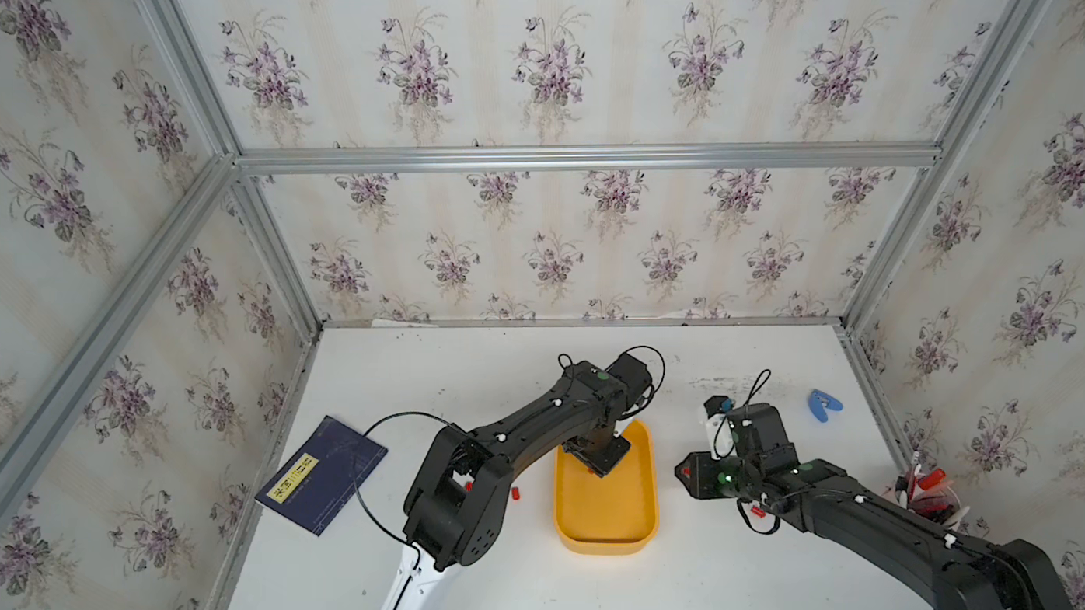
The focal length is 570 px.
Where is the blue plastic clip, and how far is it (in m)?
(817, 399), 1.085 m
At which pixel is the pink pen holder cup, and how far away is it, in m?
(933, 496), 0.861 m
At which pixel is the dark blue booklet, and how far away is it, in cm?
(311, 488), 95.9 cm
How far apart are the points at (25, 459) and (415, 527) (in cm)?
39.0
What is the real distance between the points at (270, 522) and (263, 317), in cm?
40.1
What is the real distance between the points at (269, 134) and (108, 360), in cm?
46.9
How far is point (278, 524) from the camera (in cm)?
93.4
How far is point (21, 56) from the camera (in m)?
0.606
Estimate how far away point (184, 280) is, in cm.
86.8
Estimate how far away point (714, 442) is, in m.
0.784
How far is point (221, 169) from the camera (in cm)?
90.4
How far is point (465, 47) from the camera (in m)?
0.860
